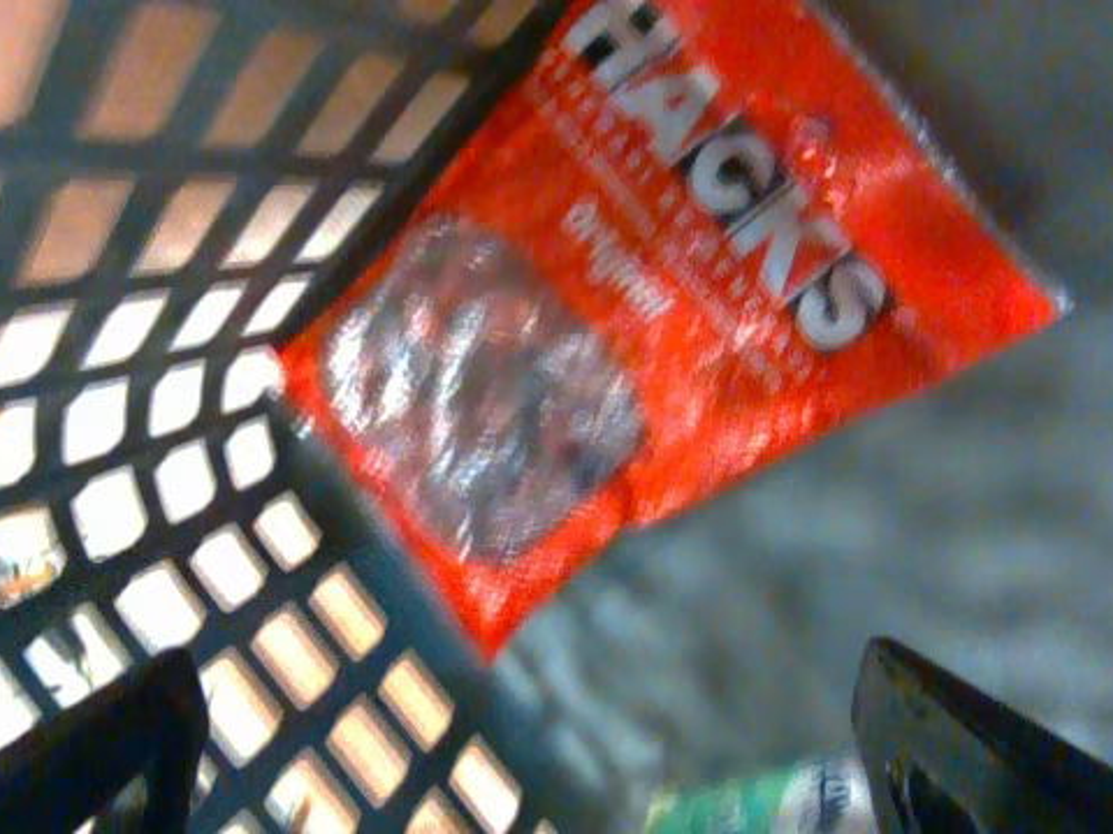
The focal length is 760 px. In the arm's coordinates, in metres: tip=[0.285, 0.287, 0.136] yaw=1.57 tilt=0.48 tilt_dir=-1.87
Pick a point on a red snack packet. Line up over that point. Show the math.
Red snack packet: pixel (696, 265)
Where the gripper would land: (713, 451)
Error right in the image ≈ -0.006 m
Error up in the image ≈ 0.043 m
Image right, in the arm's axes = (cos(yaw), sin(yaw)) = (cos(1.57), sin(1.57)) = (0.001, 1.000)
Image up, in the arm's axes = (-sin(yaw), cos(yaw)) = (-1.000, 0.001)
Move = error right × image right + error up × image up = -0.006 × (0.001, 1.000) + 0.043 × (-1.000, 0.001) = (-0.043, -0.006) m
Target = tip + move = (0.285, 0.287) + (-0.043, -0.006) = (0.242, 0.281) m
Distance to move = √((-0.043)² + (-0.006)²) = 0.043 m
Lined up already (within 0.02 m)? 0.043 ≥ 0.02, so no
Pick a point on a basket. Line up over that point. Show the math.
Basket: pixel (107, 177)
Where the gripper would land: (713, 451)
Error right in the image ≈ -0.092 m
Error up in the image ≈ 0.060 m
Image right, in the arm's axes = (cos(yaw), sin(yaw)) = (cos(1.57), sin(1.57)) = (0.001, 1.000)
Image up, in the arm's axes = (-sin(yaw), cos(yaw)) = (-1.000, 0.001)
Move = error right × image right + error up × image up = -0.092 × (0.001, 1.000) + 0.060 × (-1.000, 0.001) = (-0.060, -0.092) m
Target = tip + move = (0.285, 0.287) + (-0.060, -0.092) = (0.225, 0.195) m
Distance to move = √((-0.060)² + (-0.092)²) = 0.110 m
Lined up already (within 0.02 m)? 0.110 ≥ 0.02, so no
